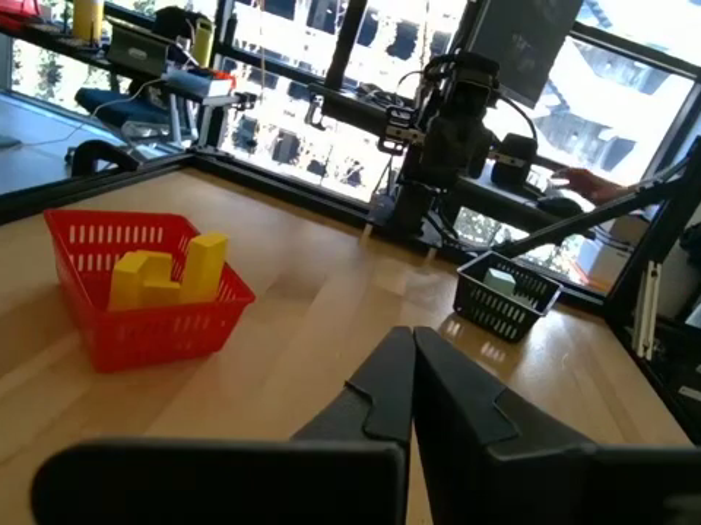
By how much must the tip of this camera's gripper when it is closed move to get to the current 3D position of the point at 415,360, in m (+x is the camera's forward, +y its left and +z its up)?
(-0.024, 0.001, 0.002)

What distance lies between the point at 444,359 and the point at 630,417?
51.5cm

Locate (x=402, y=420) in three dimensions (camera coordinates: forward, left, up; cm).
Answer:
(6.3, -0.7, -2.1)

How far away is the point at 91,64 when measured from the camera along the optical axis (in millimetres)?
1981

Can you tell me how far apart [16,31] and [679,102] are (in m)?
3.738

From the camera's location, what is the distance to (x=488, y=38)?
3.204ft

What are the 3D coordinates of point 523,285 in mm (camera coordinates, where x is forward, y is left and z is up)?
(662, -246, -32)

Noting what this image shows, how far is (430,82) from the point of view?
651 mm

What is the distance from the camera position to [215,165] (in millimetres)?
779

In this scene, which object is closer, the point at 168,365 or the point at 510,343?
the point at 168,365

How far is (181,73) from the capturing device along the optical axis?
1.988 m

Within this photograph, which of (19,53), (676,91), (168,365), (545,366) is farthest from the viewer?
(19,53)

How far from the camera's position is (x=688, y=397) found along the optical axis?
2.438ft

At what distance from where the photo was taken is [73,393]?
0.978ft

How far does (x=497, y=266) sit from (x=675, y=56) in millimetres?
3231

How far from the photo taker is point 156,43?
6.363ft

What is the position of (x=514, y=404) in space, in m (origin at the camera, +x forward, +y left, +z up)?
(0.067, -0.024, -0.020)

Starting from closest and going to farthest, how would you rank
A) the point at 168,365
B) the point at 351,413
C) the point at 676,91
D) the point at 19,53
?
the point at 351,413, the point at 168,365, the point at 676,91, the point at 19,53

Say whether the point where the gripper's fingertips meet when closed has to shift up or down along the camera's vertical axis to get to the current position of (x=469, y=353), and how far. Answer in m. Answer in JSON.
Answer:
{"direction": "down", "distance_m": 0.078}

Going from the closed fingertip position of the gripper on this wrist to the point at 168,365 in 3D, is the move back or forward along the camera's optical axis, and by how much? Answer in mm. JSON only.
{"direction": "forward", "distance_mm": 239}

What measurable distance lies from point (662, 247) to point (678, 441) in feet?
1.062

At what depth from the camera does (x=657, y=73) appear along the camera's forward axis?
3019 mm

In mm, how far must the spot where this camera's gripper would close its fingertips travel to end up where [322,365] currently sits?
308

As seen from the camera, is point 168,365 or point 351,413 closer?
point 351,413

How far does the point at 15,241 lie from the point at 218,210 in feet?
0.838

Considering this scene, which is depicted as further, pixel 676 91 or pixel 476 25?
pixel 676 91

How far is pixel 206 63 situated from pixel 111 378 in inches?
94.88
